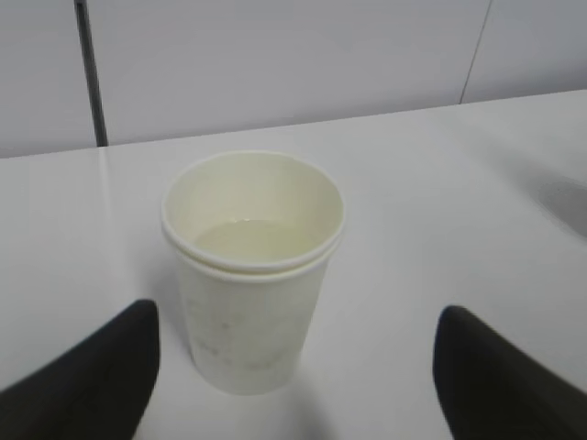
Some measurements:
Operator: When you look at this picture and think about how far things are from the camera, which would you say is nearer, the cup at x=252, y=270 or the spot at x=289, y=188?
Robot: cup at x=252, y=270
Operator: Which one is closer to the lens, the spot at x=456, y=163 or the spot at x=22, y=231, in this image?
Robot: spot at x=22, y=231
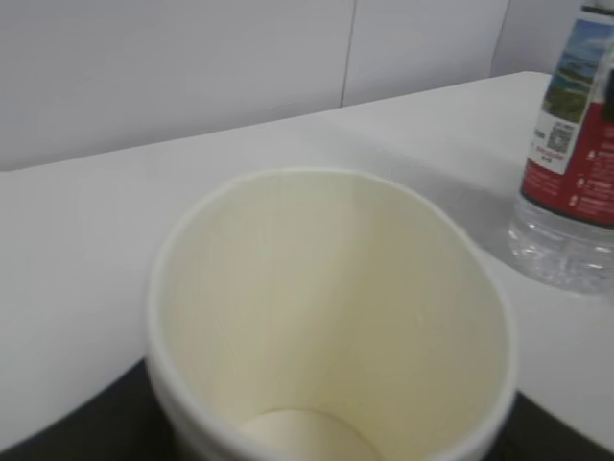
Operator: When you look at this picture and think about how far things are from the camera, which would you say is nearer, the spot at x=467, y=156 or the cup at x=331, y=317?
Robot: cup at x=331, y=317
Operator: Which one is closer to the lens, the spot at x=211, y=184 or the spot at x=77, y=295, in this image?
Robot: spot at x=77, y=295
